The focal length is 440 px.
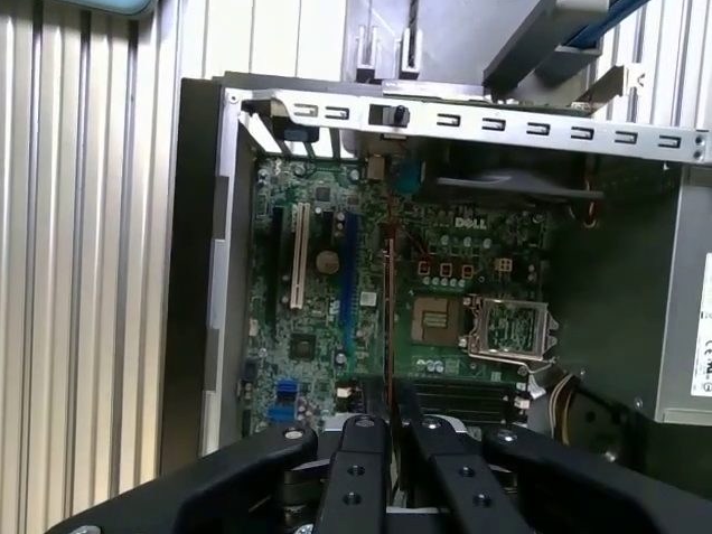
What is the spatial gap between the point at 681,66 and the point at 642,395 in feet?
1.022

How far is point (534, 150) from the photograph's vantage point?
0.230m

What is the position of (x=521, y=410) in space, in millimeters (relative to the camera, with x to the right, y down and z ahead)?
(140, 122, 372)

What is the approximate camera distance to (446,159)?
0.763 ft

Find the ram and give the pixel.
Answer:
(391,322)

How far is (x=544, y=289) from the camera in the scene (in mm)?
376

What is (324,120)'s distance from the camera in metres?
0.211

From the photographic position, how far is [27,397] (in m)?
0.387

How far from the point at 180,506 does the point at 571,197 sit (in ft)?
0.751

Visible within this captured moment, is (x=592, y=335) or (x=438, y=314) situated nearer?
(x=592, y=335)

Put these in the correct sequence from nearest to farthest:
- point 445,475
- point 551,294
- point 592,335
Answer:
point 445,475, point 592,335, point 551,294

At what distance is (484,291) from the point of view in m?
0.374

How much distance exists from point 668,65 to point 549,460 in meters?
0.428

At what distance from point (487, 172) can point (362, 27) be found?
0.700ft

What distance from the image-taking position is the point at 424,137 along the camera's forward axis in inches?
8.45

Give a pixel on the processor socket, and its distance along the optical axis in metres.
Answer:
[508, 329], 0.377 metres

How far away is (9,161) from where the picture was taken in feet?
1.247

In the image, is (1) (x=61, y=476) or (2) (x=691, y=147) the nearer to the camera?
(2) (x=691, y=147)

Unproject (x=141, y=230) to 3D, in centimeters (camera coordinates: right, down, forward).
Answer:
(-18.6, -3.2, 38.3)
